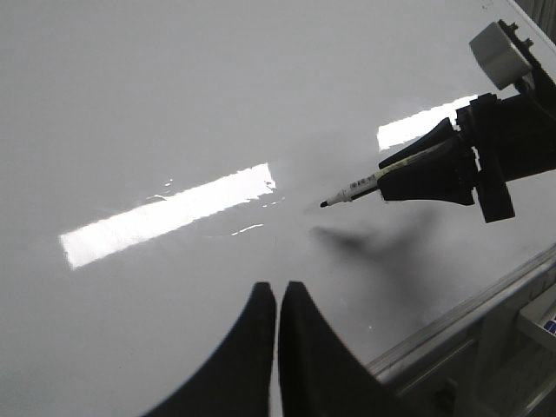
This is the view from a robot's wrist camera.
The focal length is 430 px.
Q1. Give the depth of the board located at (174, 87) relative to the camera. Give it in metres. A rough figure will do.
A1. It's roughly 0.41 m from the lens.

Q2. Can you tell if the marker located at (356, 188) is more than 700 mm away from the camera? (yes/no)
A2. no

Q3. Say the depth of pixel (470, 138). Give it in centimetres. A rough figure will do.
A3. Approximately 32 cm.

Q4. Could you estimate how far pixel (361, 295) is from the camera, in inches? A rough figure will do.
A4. Depth: 15 in.

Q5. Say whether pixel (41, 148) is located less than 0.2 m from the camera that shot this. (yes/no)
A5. no

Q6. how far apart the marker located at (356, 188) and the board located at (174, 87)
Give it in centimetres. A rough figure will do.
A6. Best guess: 20 cm.

